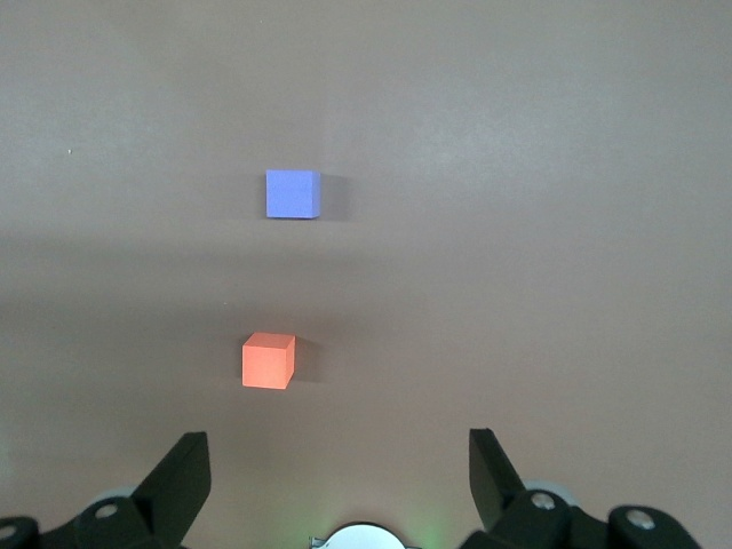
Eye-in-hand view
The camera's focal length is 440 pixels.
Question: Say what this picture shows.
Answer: It shows a blue block and an orange block on a plain grey surface, with the black fingers of a gripper at the bottom edge.

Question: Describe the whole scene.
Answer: Two blocks sit on a plain greyish surface, a blue one farther up in the picture and an orange one below it. Black gripper fingers reach in from the bottom left and bottom right, with a rounded white part between them at the bottom edge. The rest of the surface is mostly empty, with soft shadows beside the blocks.

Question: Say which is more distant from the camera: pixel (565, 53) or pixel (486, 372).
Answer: Pixel (486, 372) is farther.

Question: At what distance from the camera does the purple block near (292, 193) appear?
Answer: About 56.1 cm.

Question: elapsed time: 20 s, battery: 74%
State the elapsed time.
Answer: The elapsed time is 20 s.

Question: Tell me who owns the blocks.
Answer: I can't tell who owns them from the photo.

